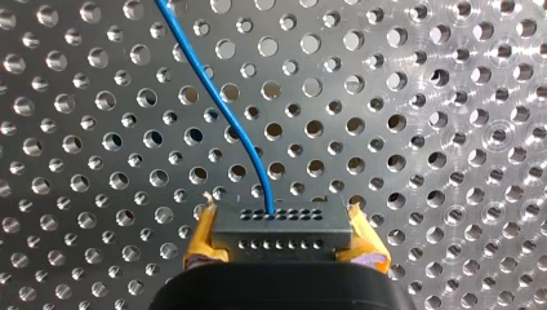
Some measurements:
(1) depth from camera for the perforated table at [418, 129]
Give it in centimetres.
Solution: Depth: 19.2 centimetres.
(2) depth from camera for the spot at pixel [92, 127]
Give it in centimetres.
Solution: Depth: 19.5 centimetres.
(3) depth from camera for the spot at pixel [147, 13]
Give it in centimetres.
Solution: Depth: 18.0 centimetres.
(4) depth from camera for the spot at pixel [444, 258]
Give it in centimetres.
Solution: Depth: 20.9 centimetres.
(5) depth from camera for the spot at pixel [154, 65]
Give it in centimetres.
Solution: Depth: 18.5 centimetres.
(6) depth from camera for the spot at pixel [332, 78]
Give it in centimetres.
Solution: Depth: 18.7 centimetres.
